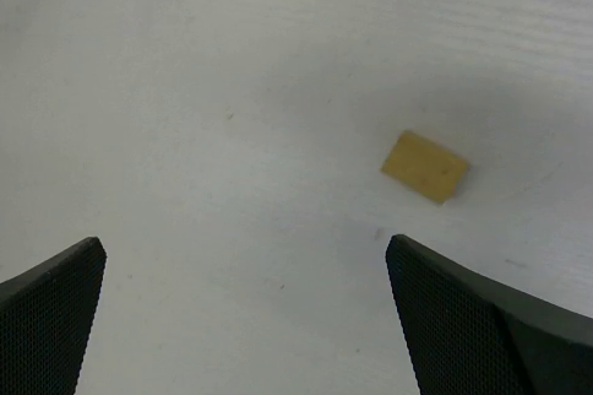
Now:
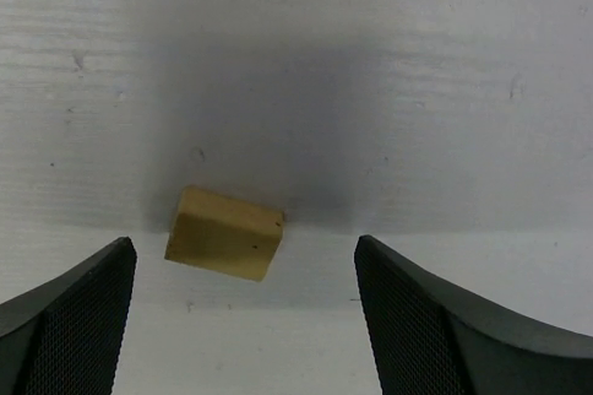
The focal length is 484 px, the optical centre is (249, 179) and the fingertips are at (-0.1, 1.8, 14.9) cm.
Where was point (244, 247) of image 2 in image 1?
[436, 171]
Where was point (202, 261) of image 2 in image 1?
[404, 179]
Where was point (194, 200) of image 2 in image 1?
[408, 137]
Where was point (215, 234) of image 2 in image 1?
[417, 160]
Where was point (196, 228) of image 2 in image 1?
[405, 154]
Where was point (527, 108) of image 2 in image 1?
out of view
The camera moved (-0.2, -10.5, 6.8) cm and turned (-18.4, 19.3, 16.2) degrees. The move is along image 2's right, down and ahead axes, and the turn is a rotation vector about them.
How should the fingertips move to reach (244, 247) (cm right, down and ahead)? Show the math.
In image 1: (436, 171)
Lens distortion: small
Without the rotation = (436, 171) rotated by (18.4, -19.3, -16.2) degrees = (240, -15)
Shift in y = -15 - 247 = -262 px
Pixels from centre = -15 - 179 = -194 px
Depth = (focal length · move down - pixels from centre · move ahead) / shift = (484 · (-10.5) - (-194) · 6.8) / (-262) = (-5082 - (-1319.2)) / (-262) = -3762.8 / (-262) = 14.4 cm
Right of the camera = (x - centre x) · depth / focal length = (244 - 249) · 14.4 / 484 = -0.1 cm
Down from the camera = (y - centre y) · depth / focal length = (247 - 179) · 14.4 / 484 = 2.0 cm
From the fingertips = (right, down, depth) - fingertips = (-0.1, 2.0, 14.4) - (-0.1, 1.8, 14.9) = (0.0, 0.2, -0.5) cm
Would closing now pinch that exact spot? yes
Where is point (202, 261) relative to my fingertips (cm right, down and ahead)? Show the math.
In image 1: (404, 179)
Lens distortion: small
Without the rotation = (404, 179) rotated by (18.4, -19.3, -16.2) degrees = (212, 1)
Shift in y = 1 - 261 = -260 px
Pixels from centre = 1 - 179 = -178 px
Depth = (focal length · move down - pixels from centre · move ahead) / shift = (484 · (-10.5) - (-178) · 6.8) / (-260) = (-5082 - (-1210.4)) / (-260) = -3871.6 / (-260) = 14.9 cm
Right of the camera = (x - centre x) · depth / focal length = (202 - 249) · 14.9 / 484 = -1.4 cm
Down from the camera = (y - centre y) · depth / focal length = (261 - 179) · 14.9 / 484 = 2.5 cm
From the fingertips = (right, down, depth) - fingertips = (-1.4, 2.5, 14.9) - (-0.1, 1.8, 14.9) = (-1.3, 0.7, 0.0) cm
Would closing now pinch that exact spot? yes
